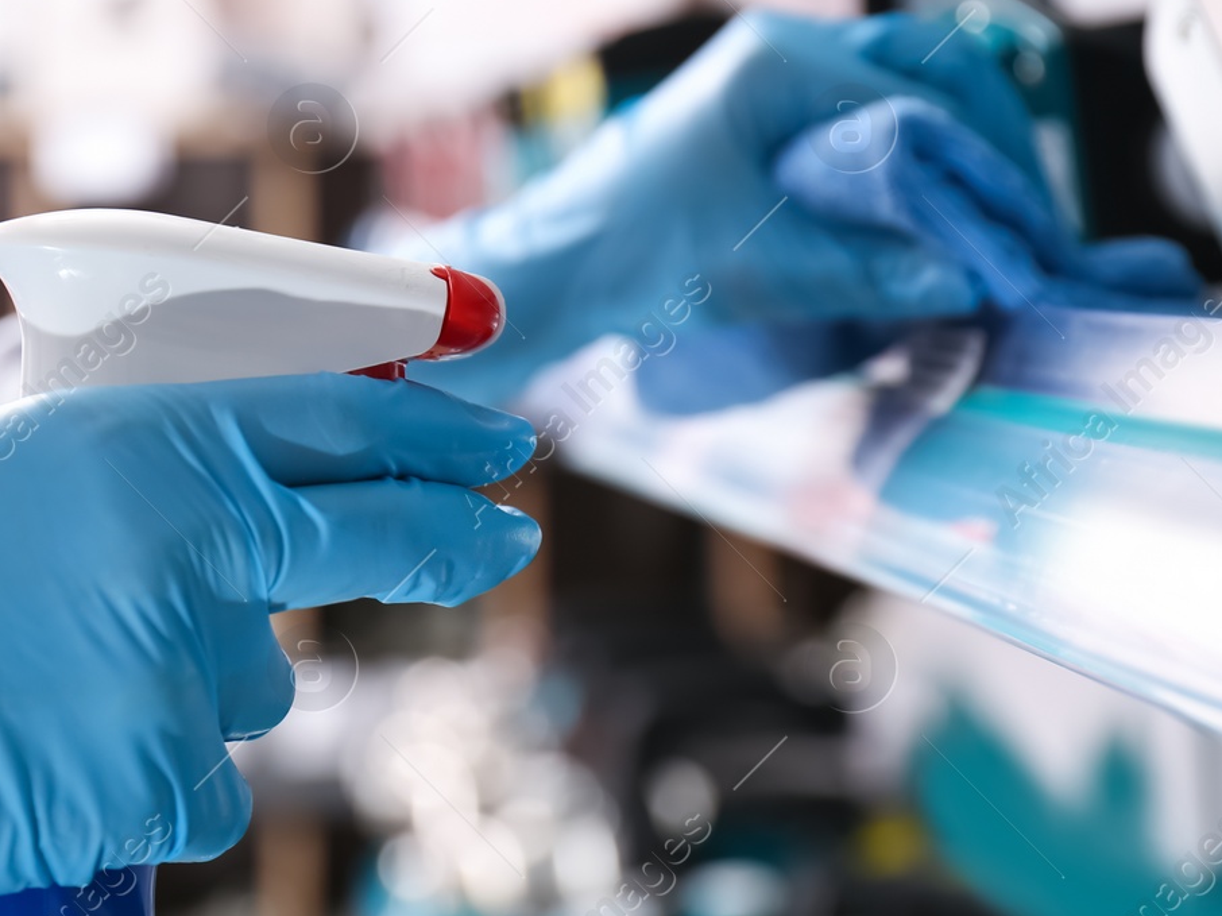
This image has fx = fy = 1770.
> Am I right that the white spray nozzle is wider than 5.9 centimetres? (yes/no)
no
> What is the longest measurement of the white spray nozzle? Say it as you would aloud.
ten centimetres
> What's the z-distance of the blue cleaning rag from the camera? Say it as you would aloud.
forty-four centimetres
